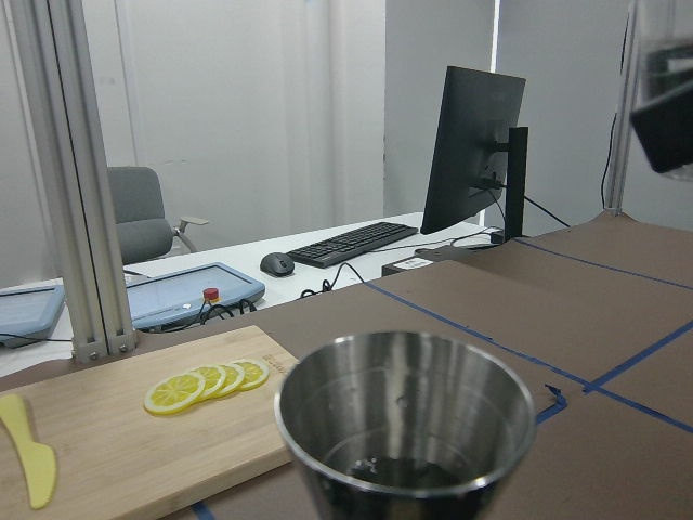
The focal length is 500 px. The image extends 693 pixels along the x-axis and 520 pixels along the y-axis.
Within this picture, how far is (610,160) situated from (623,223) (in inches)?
6.56

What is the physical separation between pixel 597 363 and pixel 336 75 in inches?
87.07

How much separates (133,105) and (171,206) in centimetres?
49.7

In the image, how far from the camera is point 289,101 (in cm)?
275.9

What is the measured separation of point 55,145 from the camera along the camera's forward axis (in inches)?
20.14

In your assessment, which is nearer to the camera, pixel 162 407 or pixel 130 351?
pixel 162 407

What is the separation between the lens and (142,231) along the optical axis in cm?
223.6

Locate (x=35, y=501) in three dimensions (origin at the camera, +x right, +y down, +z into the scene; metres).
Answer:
(-0.223, 0.171, 0.358)

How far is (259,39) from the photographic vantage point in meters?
2.585

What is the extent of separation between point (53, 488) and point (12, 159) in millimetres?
2150

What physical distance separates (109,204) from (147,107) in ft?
6.631

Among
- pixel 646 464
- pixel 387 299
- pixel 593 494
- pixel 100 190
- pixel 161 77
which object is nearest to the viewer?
pixel 593 494

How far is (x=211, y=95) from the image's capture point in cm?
250.8

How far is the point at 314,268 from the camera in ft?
4.051

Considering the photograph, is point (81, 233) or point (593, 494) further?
point (81, 233)

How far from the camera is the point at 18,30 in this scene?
0.477 m

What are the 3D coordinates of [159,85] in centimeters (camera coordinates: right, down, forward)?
(-87.7, -83.2, 235.5)

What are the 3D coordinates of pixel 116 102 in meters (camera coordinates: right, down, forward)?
(-1.038, -0.722, 2.264)

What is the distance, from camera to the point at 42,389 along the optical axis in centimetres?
50.2

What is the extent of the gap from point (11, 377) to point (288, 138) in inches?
95.73

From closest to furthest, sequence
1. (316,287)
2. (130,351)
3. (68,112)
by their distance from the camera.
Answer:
(68,112) < (130,351) < (316,287)

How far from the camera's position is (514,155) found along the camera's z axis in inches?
43.72

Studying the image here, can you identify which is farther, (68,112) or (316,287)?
(316,287)
